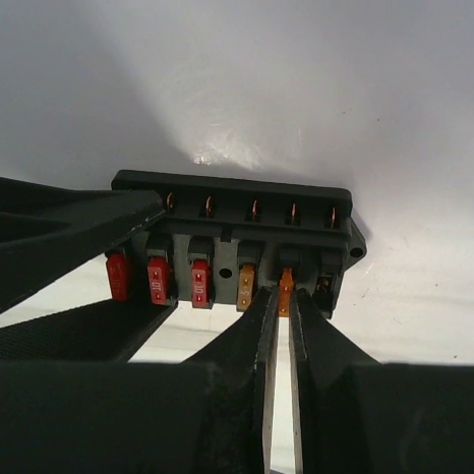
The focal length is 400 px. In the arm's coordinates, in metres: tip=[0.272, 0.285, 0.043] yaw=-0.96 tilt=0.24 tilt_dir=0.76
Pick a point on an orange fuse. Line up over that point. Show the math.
Orange fuse: pixel (286, 277)
Going straight down, the gripper lands at: (276, 282)
Gap right in the picture ≈ 0.004 m
Gap up in the picture ≈ 0.008 m
Picture right, in the arm's axes = (cos(yaw), sin(yaw)) = (cos(-0.96), sin(-0.96)) = (0.574, -0.819)
Picture up, in the arm's axes = (-sin(yaw), cos(yaw)) = (0.819, 0.574)
Move = gap right · picture right + gap up · picture up = 0.004 · (0.574, -0.819) + 0.008 · (0.819, 0.574) = (0.009, 0.001) m
New position = tip + move = (0.272, 0.285) + (0.009, 0.001) = (0.281, 0.286) m
Length of the move = √(0.009² + 0.001²) = 0.009 m
Lined up before moving (within 0.02 m)? 0.009 < 0.02, so yes
